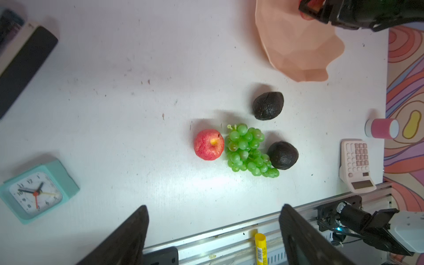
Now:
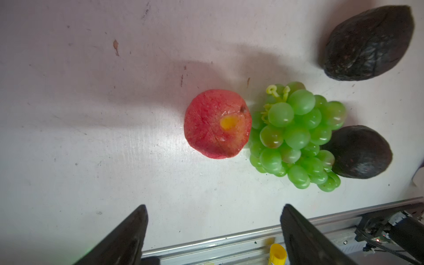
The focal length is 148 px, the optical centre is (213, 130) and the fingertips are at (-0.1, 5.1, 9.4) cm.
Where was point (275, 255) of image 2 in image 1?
[258, 239]
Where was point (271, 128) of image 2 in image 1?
[232, 142]
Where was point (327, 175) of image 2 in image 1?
[267, 166]
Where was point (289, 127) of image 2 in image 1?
[239, 141]
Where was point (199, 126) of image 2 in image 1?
[201, 145]
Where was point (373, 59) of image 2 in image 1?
[268, 111]
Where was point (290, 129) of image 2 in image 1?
[239, 141]
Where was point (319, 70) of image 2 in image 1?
[253, 117]
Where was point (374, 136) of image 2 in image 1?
[285, 144]
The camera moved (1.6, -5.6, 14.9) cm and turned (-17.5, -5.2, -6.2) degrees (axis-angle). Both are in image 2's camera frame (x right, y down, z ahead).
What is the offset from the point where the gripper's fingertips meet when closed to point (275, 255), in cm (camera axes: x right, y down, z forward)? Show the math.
In image 1: (258, 239)
Lens distortion: small
Without the rotation = (258, 239) rotated by (17.5, 5.2, 6.2) degrees = (256, 187)
Disparity in y = 187 - 255 = -68 px
Pixels from centre = 187 - 130 = 57 px
Depth = (focal length * move down - pixels from centre * move ahead) / disparity = (148 * (-5.6) - 57 * 14.9) / (-68) = (-828.8 - 849.3) / (-68) = -1678.1 / (-68) = 24.7 cm
Right of the camera ~ 10.3 cm
Down from the camera ~ 19.5 cm
Offset = (right, down, depth) - fingertips = (10.3, 19.5, 24.7) - (-0.1, 5.1, 9.4) = (10.4, 14.4, 15.3) cm
Is that point where the fingertips would close? no
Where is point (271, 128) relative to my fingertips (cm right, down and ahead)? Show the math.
In image 1: (232, 142)
Lens distortion: small
Without the rotation = (232, 142) rotated by (17.5, 5.2, 6.2) degrees = (248, 99)
Disparity in y = 99 - 128 = -29 px
Pixels from centre = 99 - 130 = -31 px
Depth = (focal length * move down - pixels from centre * move ahead) / disparity = (148 * (-5.6) - (-31) * 14.9) / (-29) = (-828.8 - (-461.9)) / (-29) = -366.9 / (-29) = 12.7 cm
Right of the camera = (x - centre x) * depth / focal length = (271 - 213) * 12.7 / 148 = 5.0 cm
Down from the camera = (y - centre y) * depth / focal length = (128 - 130) * 12.7 / 148 = -0.2 cm
Offset = (right, down, depth) - fingertips = (5.0, -0.2, 12.7) - (-0.1, 5.1, 9.4) = (5.1, -5.3, 3.3) cm
Is that point where the fingertips would close? no
